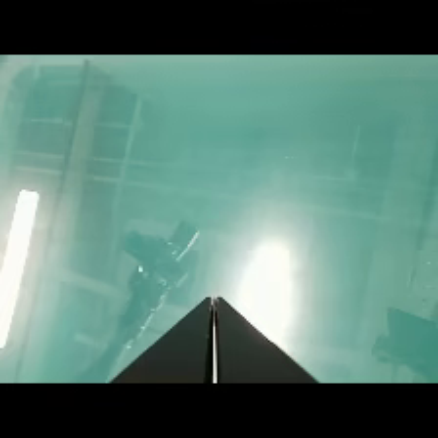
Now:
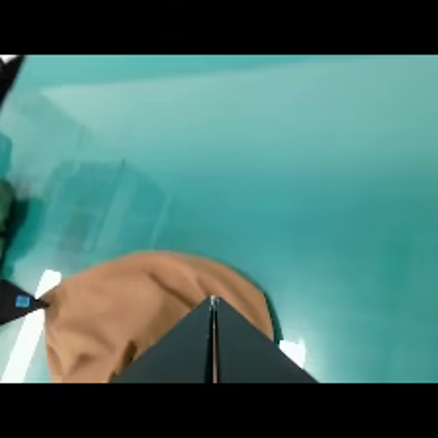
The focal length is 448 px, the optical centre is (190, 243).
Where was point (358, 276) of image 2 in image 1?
[311, 198]
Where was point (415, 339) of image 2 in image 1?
[372, 266]
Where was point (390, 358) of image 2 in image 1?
[345, 289]
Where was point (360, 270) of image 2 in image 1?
[313, 191]
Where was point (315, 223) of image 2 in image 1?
[262, 139]
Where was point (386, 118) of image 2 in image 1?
out of view
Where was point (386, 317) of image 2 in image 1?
[341, 243]
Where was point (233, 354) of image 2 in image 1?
on the gripper
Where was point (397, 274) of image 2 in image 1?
[354, 193]
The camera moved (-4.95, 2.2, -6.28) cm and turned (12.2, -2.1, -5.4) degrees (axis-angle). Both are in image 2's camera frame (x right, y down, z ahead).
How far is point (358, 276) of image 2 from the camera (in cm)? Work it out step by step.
Same point in image 1: (311, 198)
Lens distortion: small
With the camera's turn undone = (311, 198) rotated by (-12.2, 2.1, 5.4) degrees = (329, 306)
Shift in y = 306 - 276 = 30 px
Pixels from centre = 306 - 243 = 63 px
Depth = (focal length · move down - pixels from centre · move ahead) / shift = (448 · 2.2 - 63 · (-6.28)) / 30 = (985.6 - (-395.64)) / 30 = 1381.24 / 30 = 46.0 cm
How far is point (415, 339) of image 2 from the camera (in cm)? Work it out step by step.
Same point in image 1: (372, 266)
Lens distortion: small
With the camera's turn undone = (372, 266) rotated by (-12.2, 2.1, 5.4) degrees = (391, 384)
Shift in y = 384 - 339 = 45 px
Pixels from centre = 384 - 243 = 141 px
Depth = (focal length · move down - pixels from centre · move ahead) / shift = (448 · 2.2 - 141 · (-6.28)) / 45 = (985.6 - (-885.48)) / 45 = 1871.08 / 45 = 41.6 cm
